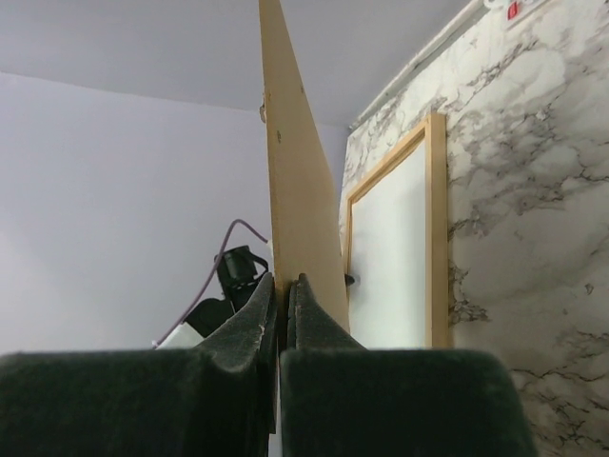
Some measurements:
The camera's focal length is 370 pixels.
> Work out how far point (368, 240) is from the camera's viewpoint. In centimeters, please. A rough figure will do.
68 cm
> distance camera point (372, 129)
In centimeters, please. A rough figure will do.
73 cm
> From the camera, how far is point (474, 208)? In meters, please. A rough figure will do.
0.39 m
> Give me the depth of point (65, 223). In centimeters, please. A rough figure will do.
82 cm
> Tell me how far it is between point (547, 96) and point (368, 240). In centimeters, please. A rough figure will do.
40 cm
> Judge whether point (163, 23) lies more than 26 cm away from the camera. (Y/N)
Y
